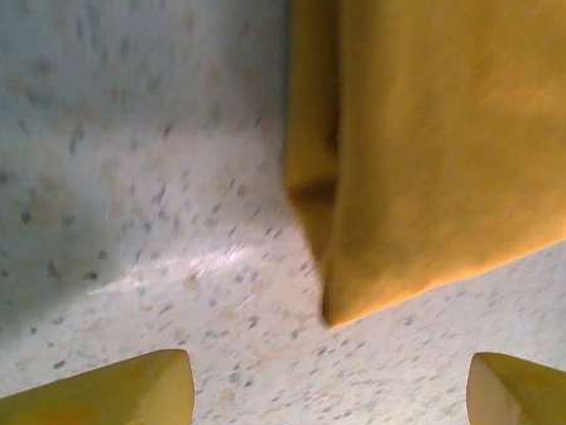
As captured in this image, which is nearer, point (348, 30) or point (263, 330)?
point (348, 30)

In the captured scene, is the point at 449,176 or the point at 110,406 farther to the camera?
the point at 449,176

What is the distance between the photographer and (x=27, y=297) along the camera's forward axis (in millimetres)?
100

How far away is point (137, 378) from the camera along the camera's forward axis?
0.080 m

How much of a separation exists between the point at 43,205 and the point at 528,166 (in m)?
0.111

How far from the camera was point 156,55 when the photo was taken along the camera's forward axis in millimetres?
94

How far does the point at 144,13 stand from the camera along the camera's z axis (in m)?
0.090

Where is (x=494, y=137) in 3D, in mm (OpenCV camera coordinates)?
(51, -18, 113)

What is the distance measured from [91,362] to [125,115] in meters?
0.056

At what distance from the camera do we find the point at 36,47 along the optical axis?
0.084 meters

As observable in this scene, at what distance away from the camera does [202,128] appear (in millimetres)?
106

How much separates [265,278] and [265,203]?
22mm

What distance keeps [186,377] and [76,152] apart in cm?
4.6

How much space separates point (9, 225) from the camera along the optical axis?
93 millimetres

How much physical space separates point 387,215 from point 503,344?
16.7 centimetres

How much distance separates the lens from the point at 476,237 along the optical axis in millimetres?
115

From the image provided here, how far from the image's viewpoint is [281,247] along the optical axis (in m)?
0.130

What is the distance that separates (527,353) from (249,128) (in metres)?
0.217

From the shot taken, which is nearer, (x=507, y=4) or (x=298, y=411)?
(x=507, y=4)

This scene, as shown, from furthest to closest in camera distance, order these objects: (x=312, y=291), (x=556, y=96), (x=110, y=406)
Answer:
(x=312, y=291) → (x=556, y=96) → (x=110, y=406)

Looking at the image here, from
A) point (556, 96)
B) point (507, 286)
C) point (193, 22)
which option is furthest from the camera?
point (507, 286)

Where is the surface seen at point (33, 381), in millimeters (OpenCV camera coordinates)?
(-52, 35, 108)

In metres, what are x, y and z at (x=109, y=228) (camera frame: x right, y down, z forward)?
(-0.035, 0.003, 0.103)
